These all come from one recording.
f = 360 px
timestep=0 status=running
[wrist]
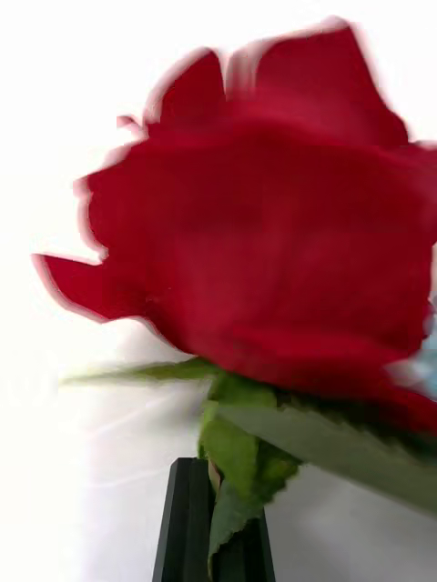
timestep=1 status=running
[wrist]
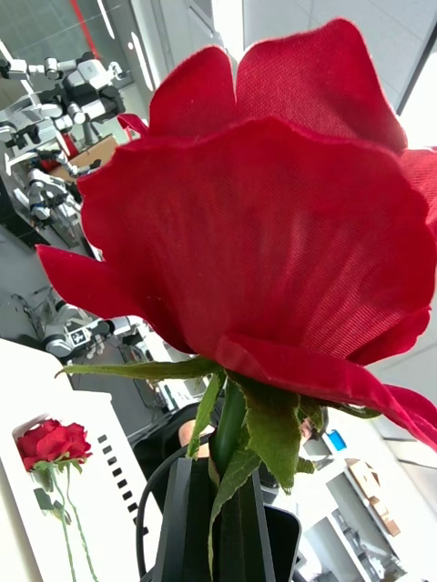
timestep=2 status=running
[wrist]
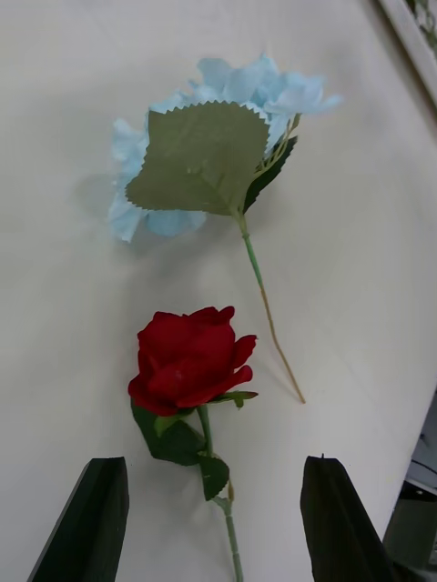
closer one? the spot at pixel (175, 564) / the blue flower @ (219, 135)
blue flower @ (219, 135)

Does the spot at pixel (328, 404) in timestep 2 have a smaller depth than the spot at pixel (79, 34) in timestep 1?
yes

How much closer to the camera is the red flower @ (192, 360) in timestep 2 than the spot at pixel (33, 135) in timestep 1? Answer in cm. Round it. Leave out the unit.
213

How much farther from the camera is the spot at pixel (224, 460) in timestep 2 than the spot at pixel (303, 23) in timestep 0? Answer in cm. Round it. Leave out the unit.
14

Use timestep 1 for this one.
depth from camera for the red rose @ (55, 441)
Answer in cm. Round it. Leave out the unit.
61

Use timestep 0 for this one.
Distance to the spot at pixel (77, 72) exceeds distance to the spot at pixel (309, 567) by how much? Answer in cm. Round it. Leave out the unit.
3

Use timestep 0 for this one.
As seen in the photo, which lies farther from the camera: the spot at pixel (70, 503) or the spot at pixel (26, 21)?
spot at pixel (26, 21)

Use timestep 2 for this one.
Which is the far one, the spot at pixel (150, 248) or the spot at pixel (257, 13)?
spot at pixel (257, 13)

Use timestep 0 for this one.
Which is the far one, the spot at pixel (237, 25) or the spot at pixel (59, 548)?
spot at pixel (237, 25)

